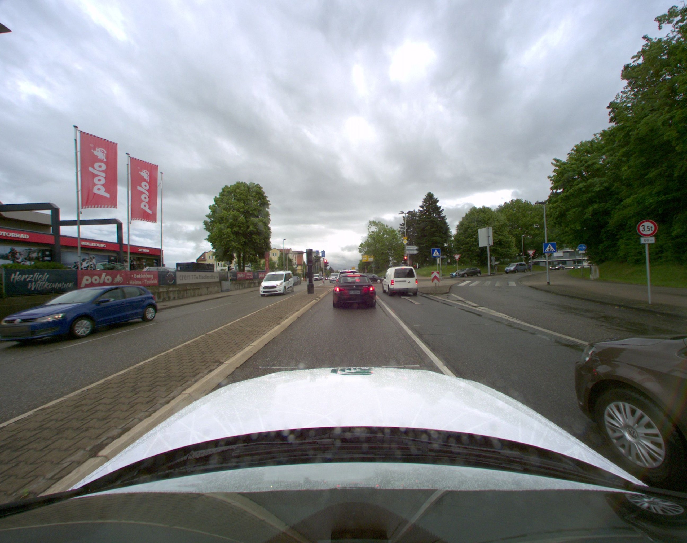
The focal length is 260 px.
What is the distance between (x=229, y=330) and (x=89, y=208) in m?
13.0

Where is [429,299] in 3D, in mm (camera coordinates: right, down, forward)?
(4316, 1535, 13694)

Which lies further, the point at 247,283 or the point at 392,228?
the point at 392,228

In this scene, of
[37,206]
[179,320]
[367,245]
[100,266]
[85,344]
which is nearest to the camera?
[85,344]

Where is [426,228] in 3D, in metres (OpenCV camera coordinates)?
(18.92, -9.96, 62.05)

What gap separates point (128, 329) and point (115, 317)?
0.61 metres

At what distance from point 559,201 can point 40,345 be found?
3588cm

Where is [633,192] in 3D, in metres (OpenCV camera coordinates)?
(20.89, -5.64, 18.84)

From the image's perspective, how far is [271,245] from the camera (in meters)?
48.2

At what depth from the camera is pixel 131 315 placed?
890 cm

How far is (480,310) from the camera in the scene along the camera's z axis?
9559mm

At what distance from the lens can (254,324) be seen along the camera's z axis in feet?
23.1

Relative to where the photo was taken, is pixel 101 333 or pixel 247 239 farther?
pixel 247 239

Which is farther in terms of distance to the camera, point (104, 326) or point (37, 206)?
point (37, 206)

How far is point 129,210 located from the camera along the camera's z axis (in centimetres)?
1576

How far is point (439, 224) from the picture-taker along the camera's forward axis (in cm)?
6225

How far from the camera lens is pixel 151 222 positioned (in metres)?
16.5

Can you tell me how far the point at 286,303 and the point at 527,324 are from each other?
910 centimetres

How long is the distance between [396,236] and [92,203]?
2158 inches

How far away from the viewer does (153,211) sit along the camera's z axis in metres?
16.5

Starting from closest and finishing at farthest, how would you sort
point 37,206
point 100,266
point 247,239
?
point 37,206, point 100,266, point 247,239

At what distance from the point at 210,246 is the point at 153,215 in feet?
86.9

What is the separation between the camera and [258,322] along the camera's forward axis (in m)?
7.40
